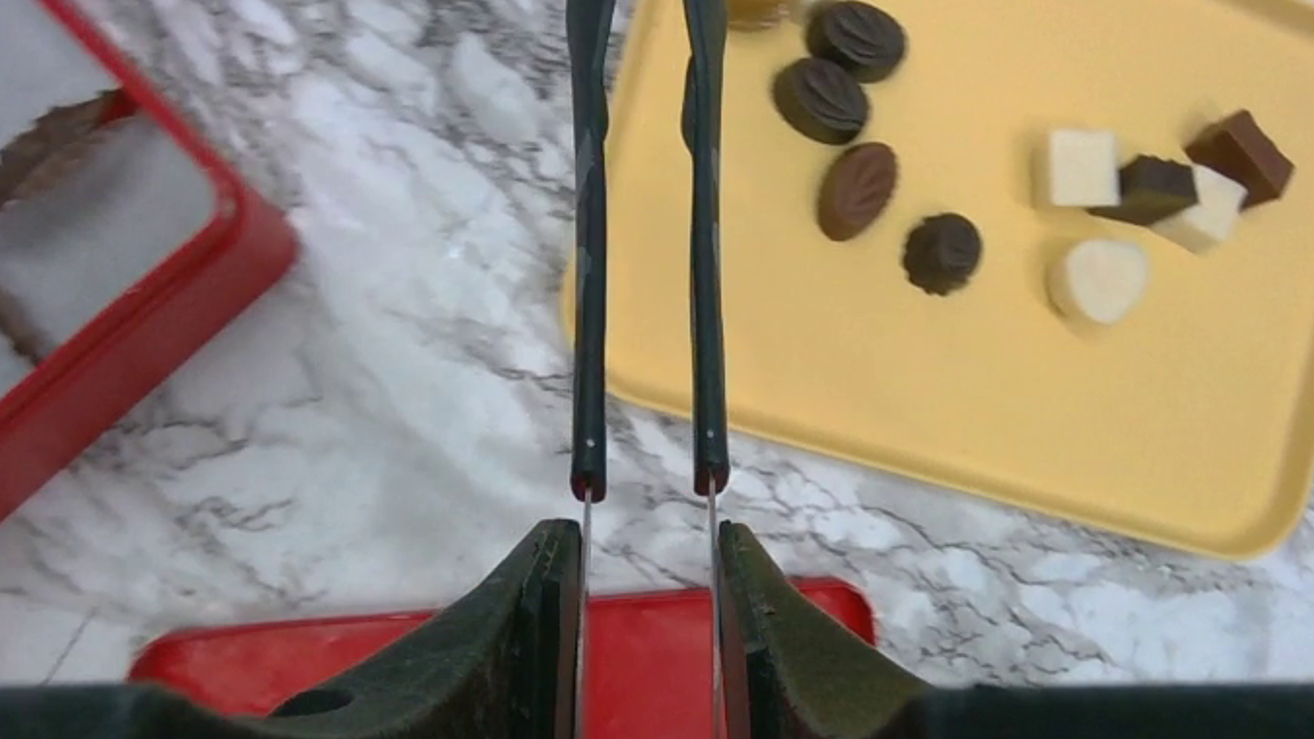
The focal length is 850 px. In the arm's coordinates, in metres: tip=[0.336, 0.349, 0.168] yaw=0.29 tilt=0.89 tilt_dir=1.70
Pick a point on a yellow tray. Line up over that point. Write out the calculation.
Yellow tray: pixel (1140, 428)
Spot straight below the gripper: (582, 490)
Offset right in the image ≈ 0.219 m
Offset up in the image ≈ 0.020 m
Image right, in the arm's axes = (cos(yaw), sin(yaw)) = (cos(0.29), sin(0.29)) = (0.958, 0.286)
Image up, in the arm's axes = (-sin(yaw), cos(yaw)) = (-0.286, 0.958)
Move = offset right · image right + offset up · image up = 0.219 · (0.958, 0.286) + 0.020 · (-0.286, 0.958) = (0.204, 0.082) m
Goal = tip + move = (0.336, 0.349) + (0.204, 0.082) = (0.540, 0.431) m
Length of the move = √(0.204² + 0.082²) = 0.220 m
Lined up before moving (within 0.02 m)? 0.220 ≥ 0.02, so no
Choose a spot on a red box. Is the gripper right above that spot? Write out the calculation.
Red box: pixel (173, 310)
Spot straight below the gripper: (582, 490)
Offset right in the image ≈ -0.114 m
Offset up in the image ≈ 0.054 m
Image right, in the arm's axes = (cos(yaw), sin(yaw)) = (cos(0.29), sin(0.29)) = (0.958, 0.286)
Image up, in the arm's axes = (-sin(yaw), cos(yaw)) = (-0.286, 0.958)
Move = offset right · image right + offset up · image up = -0.114 · (0.958, 0.286) + 0.054 · (-0.286, 0.958) = (-0.125, 0.019) m
Goal = tip + move = (0.336, 0.349) + (-0.125, 0.019) = (0.211, 0.368) m
Length of the move = √((-0.125)² + 0.019²) = 0.126 m
Lined up (within 0.02 m)? 0.126 ≥ 0.02, so no
